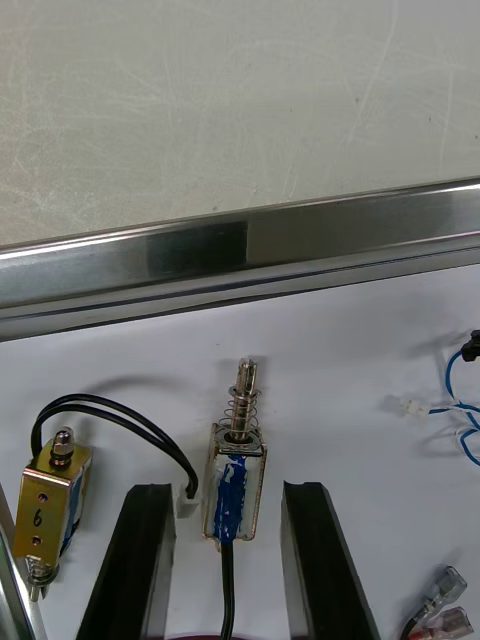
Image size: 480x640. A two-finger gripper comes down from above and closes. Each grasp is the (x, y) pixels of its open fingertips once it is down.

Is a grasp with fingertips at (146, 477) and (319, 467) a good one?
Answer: No

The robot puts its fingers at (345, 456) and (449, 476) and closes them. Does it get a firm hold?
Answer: No

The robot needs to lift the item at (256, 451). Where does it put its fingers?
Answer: [[177, 532], [294, 410]]

